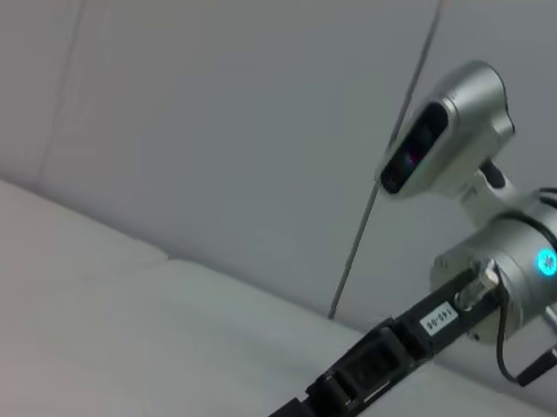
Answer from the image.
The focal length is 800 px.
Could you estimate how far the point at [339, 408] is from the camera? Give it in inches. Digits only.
15.9
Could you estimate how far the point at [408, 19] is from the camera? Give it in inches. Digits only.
32.0
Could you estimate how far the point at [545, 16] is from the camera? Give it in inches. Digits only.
30.4
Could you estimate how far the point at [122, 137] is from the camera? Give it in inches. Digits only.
36.3
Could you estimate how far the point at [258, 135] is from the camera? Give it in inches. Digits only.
34.2
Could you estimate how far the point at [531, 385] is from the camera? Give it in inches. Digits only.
31.1
